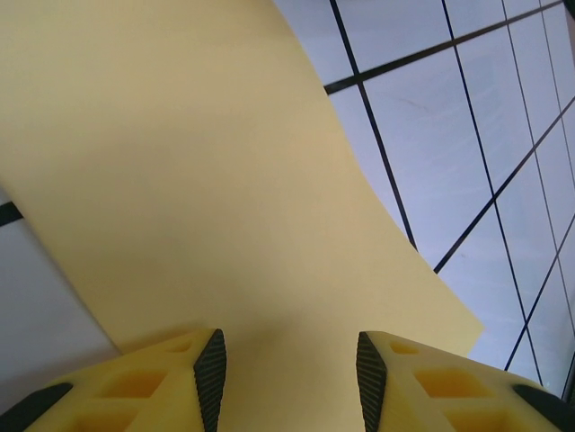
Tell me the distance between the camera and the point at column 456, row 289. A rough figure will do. 0.19 metres.
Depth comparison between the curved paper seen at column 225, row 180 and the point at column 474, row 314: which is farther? The point at column 474, row 314.
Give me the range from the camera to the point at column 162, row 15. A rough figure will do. 0.09 metres.
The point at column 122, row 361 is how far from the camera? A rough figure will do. 0.07 metres.
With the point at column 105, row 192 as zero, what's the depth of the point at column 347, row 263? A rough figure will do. 0.05 metres.
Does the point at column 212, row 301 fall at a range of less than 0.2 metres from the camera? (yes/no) Yes.
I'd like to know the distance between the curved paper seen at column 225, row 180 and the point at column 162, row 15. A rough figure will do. 0.05 metres.
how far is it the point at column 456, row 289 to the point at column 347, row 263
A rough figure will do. 0.09 metres.
